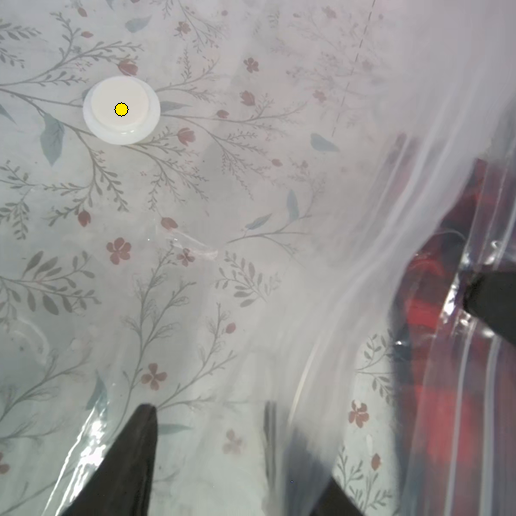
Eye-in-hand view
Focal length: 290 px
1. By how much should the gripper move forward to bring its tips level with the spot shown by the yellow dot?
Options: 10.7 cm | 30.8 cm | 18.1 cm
18.1 cm
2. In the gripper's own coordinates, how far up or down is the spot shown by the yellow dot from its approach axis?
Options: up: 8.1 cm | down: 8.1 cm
up: 8.1 cm
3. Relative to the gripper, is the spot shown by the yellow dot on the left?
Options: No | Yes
Yes
